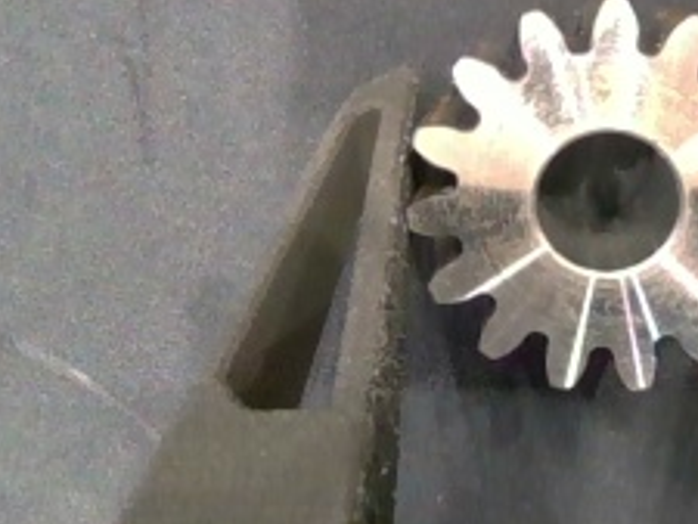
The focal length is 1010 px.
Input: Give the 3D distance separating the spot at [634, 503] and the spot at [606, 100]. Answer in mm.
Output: Around 63 mm
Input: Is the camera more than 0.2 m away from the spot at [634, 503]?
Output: No
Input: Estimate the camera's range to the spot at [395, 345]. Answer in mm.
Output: Around 89 mm
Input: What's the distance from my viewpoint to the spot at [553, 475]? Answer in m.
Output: Around 0.140 m
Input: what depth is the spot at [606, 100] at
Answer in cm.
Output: Around 10.2 cm
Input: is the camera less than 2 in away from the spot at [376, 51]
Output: No
